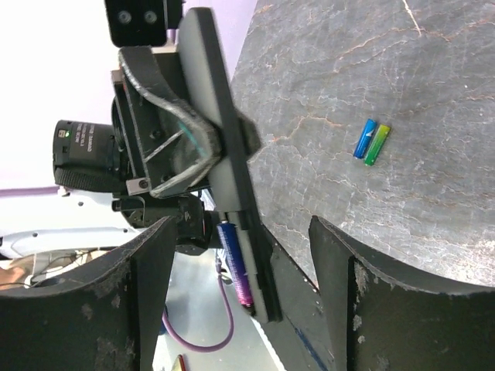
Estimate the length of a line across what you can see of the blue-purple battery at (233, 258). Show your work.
Physical size ~ 4.6 cm
Opposite edges: (224, 220), (245, 308)
Size in pixels = sqrt((245 - 224)**2 + (308 - 220)**2) = 90 px
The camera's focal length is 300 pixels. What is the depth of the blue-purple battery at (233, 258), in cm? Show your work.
Depth = focal length * physical size / size in pixels = 300 * 4.6 / 90 = 15.3 cm
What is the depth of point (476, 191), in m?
0.235
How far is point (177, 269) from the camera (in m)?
0.765
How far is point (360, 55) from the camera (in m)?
0.352
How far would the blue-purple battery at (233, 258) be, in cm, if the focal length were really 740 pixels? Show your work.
Depth = focal length * physical size / size in pixels = 740 * 4.6 / 90 = 37.8 cm
